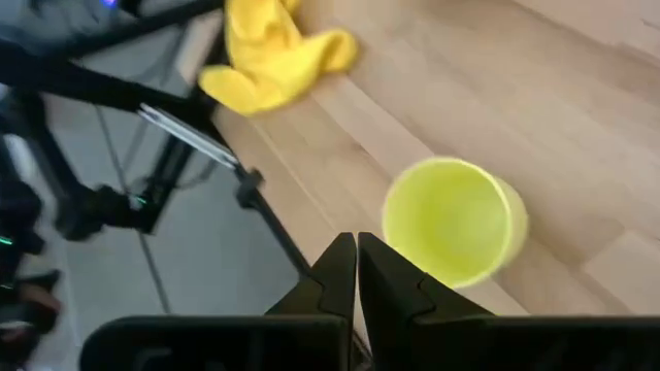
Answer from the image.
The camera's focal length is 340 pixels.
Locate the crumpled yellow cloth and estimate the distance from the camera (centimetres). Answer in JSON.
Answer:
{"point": [273, 52], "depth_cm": 43.2}
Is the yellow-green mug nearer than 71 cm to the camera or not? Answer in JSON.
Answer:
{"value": true}
